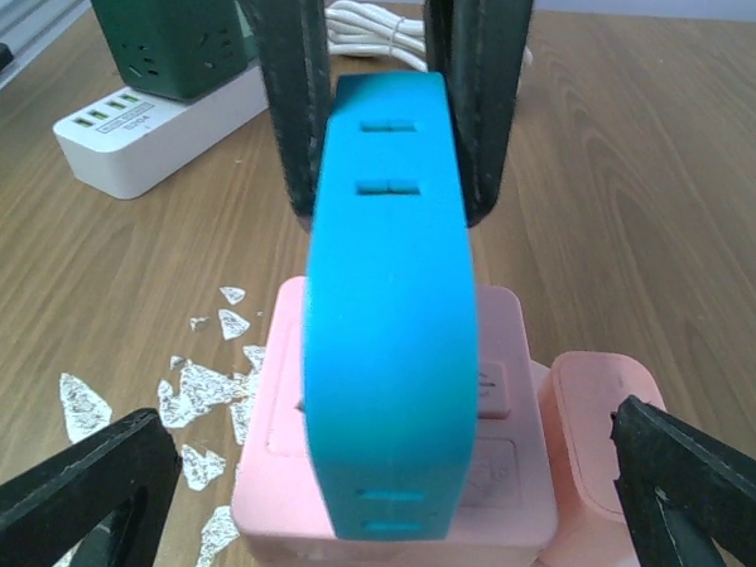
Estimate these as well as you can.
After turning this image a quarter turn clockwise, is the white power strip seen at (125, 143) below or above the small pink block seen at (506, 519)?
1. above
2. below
1. above
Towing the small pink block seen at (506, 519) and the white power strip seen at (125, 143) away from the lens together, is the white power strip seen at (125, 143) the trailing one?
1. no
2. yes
1. no
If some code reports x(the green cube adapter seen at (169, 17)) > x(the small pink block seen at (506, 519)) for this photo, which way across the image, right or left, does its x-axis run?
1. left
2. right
1. left
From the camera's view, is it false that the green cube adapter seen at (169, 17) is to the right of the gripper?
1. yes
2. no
1. yes
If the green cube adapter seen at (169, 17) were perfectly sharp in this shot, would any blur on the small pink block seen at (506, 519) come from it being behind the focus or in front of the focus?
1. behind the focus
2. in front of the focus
2. in front of the focus
